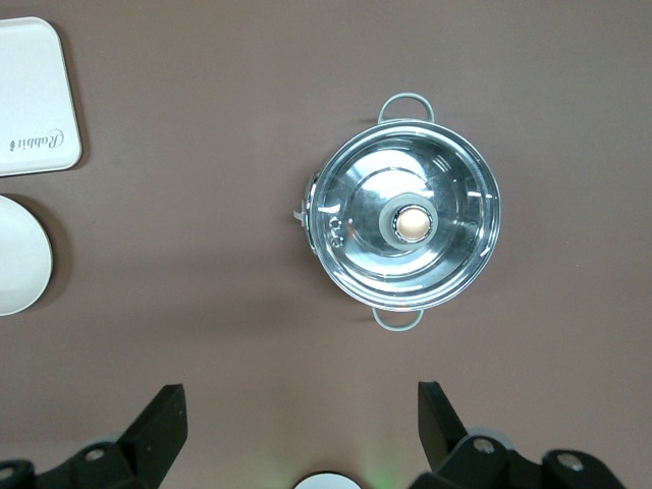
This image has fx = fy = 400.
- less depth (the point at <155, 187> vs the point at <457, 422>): point at <457, 422>
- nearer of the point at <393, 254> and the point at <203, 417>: point at <393, 254>
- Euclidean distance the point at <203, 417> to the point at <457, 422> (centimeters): 66.1
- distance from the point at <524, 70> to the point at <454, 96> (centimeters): 11.0
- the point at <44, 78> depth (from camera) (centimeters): 59.4
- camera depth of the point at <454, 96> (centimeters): 59.5
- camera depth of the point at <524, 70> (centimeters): 58.9
